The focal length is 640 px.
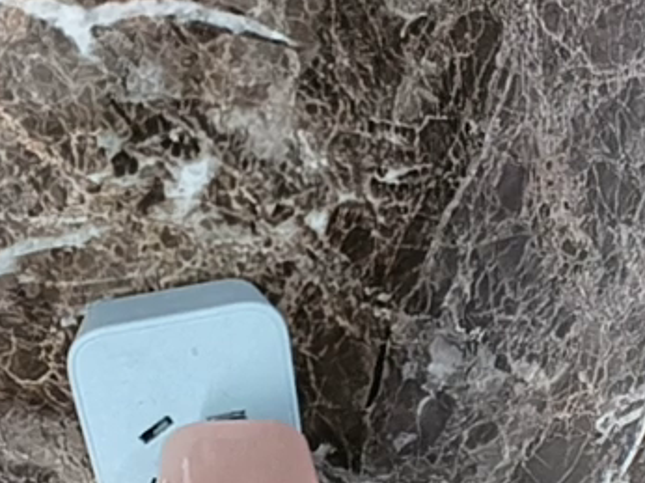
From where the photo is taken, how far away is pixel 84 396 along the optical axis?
0.372 feet

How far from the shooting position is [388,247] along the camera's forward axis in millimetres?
155

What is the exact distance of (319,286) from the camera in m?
0.152

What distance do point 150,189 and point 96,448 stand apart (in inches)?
2.24

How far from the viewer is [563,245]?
16.9 cm

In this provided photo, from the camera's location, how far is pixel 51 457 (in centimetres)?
14.1

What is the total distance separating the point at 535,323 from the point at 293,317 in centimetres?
7.0

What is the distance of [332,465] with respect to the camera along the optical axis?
162 millimetres

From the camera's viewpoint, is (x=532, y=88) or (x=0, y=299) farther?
(x=532, y=88)

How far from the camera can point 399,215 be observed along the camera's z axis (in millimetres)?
154

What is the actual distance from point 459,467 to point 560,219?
0.075 metres

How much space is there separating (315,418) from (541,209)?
81 mm

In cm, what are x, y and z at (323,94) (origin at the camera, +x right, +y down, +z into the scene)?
(0.1, -3.4, 14.4)

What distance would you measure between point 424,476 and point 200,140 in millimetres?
110

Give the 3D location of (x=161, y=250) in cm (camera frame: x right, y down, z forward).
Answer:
(-3.6, 0.2, 14.0)

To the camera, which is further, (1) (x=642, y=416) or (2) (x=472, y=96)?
(1) (x=642, y=416)

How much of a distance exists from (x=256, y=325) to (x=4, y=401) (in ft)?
0.224

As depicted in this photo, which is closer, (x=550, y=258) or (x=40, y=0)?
(x=40, y=0)

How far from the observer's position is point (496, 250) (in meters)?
0.163

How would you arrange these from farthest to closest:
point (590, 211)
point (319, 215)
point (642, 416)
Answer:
point (642, 416), point (590, 211), point (319, 215)

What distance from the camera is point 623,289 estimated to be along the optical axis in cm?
17.8

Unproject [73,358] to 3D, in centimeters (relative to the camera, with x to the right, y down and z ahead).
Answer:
(-4.6, 2.2, 11.2)

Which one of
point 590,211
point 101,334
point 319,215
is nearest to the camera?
point 101,334
